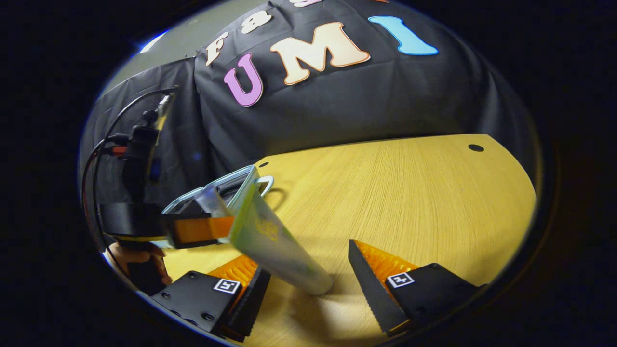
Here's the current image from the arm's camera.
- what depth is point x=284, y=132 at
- 71.1 centimeters
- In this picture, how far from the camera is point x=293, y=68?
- 49.7 centimeters
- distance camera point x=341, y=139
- 60.6 centimeters
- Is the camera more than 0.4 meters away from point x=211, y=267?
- no
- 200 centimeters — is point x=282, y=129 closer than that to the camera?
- yes
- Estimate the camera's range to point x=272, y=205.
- 37.3 centimeters
